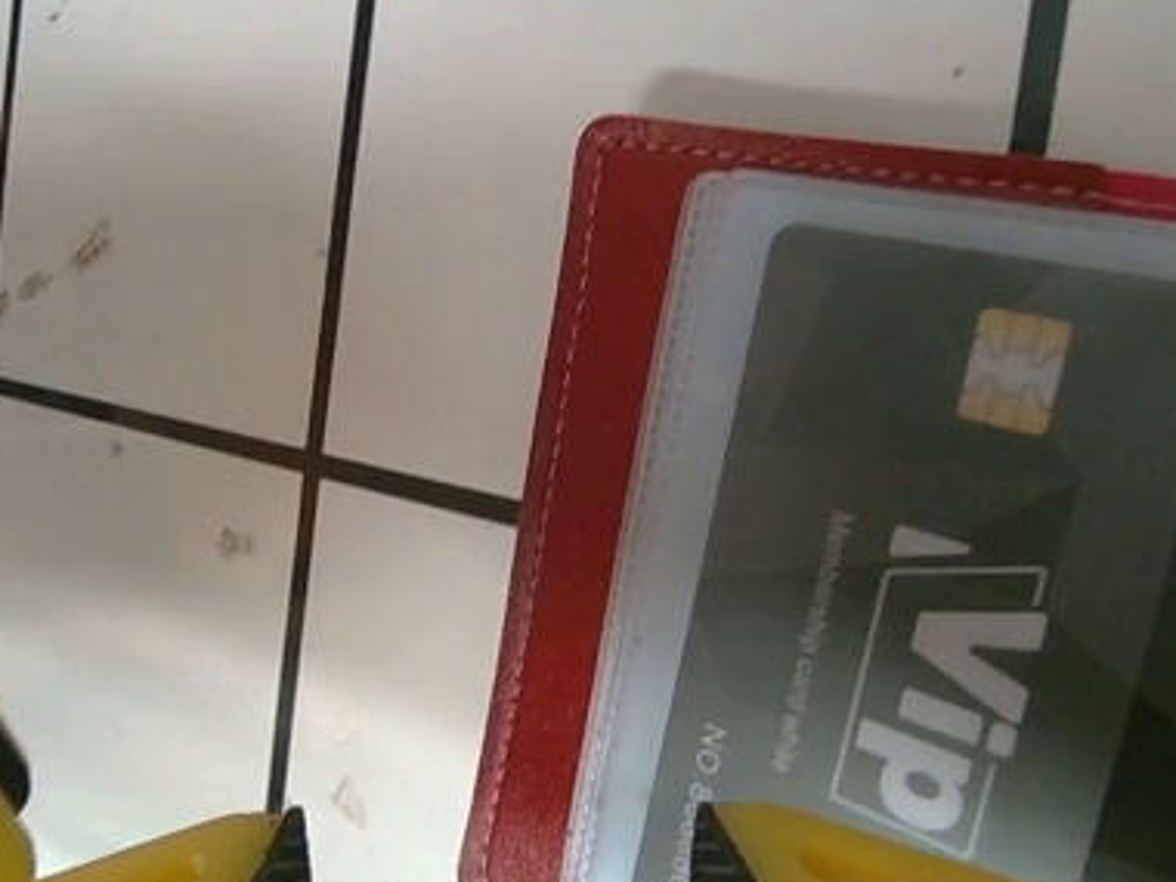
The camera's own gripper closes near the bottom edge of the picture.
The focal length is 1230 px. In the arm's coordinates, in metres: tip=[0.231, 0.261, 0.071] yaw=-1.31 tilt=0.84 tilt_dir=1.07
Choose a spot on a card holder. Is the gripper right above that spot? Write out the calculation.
Card holder: pixel (1063, 410)
Where the gripper would land: (798, 758)
Gap right in the picture ≈ 0.029 m
Gap up in the picture ≈ 0.036 m
Picture right, in the arm's axes = (cos(yaw), sin(yaw)) = (cos(-1.31), sin(-1.31)) = (0.258, -0.966)
Picture up, in the arm's axes = (-sin(yaw), cos(yaw)) = (0.966, 0.258)
Move = gap right · picture right + gap up · picture up = 0.029 · (0.258, -0.966) + 0.036 · (0.966, 0.258) = (0.042, -0.019) m
Goal = tip + move = (0.231, 0.261) + (0.042, -0.019) = (0.273, 0.242) m
Length of the move = √(0.042² + (-0.019)²) = 0.046 m
Lined up (within 0.02 m)? 0.046 ≥ 0.02, so no
